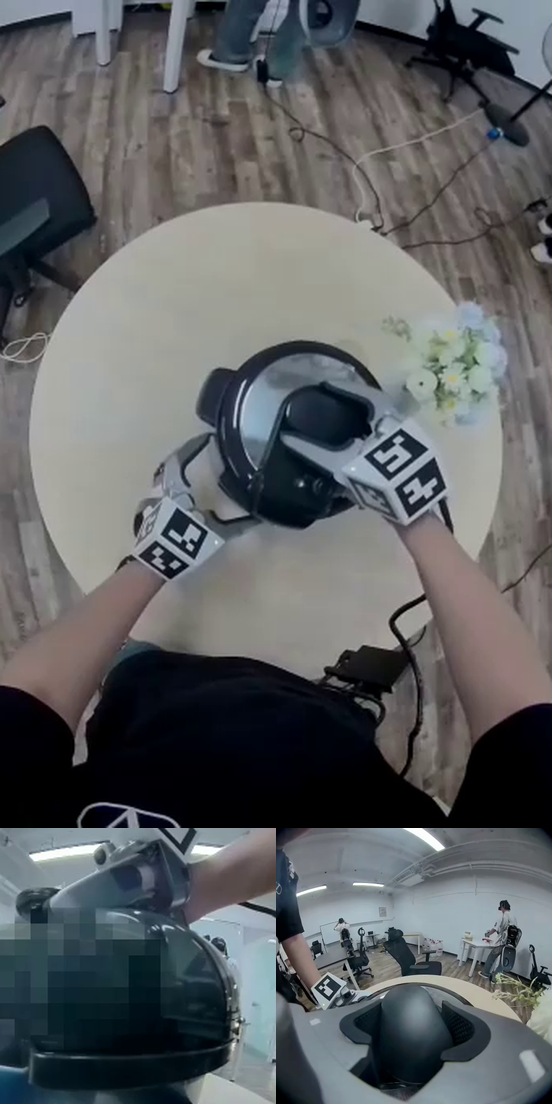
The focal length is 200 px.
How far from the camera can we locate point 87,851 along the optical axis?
2.78 meters

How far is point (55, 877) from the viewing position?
157.10 inches

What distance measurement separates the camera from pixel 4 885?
3176mm

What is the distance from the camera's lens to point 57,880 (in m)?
4.00

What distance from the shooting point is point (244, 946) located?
3.88 meters

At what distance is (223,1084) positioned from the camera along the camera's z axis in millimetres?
495

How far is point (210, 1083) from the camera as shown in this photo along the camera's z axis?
498 millimetres
